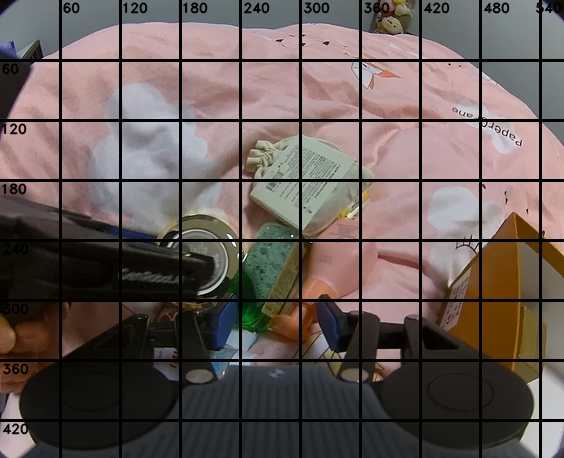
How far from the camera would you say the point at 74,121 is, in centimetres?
Approx. 14 centimeters
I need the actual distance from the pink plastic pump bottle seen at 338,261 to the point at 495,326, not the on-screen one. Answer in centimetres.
Approx. 12 centimeters
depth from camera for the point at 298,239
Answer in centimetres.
Approx. 19 centimeters
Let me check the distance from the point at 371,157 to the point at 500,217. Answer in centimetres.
Approx. 17 centimeters
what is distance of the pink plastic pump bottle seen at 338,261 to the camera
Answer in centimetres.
Approx. 18 centimeters
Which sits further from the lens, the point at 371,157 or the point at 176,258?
The point at 371,157
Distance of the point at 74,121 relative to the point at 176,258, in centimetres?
Approx. 15 centimeters
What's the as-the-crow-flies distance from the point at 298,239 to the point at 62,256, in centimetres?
Approx. 15 centimeters
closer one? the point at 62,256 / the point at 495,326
The point at 62,256
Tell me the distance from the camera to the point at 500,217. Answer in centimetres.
Approx. 22 centimeters
